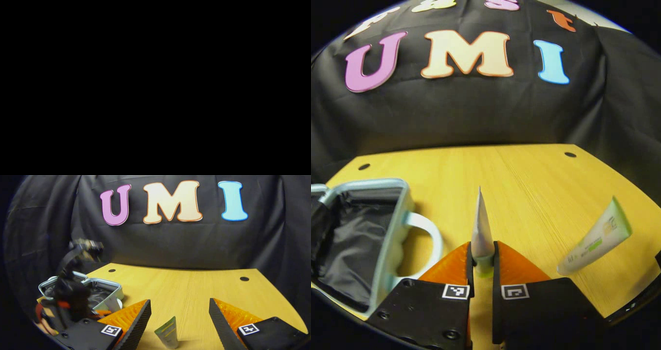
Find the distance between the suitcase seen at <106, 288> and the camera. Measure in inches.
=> approximately 21.5 in
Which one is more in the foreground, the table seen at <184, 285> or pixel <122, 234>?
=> the table seen at <184, 285>
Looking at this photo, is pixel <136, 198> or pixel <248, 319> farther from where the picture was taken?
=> pixel <136, 198>
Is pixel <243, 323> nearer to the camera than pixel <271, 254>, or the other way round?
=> pixel <243, 323>
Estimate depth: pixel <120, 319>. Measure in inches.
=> approximately 4.3 in
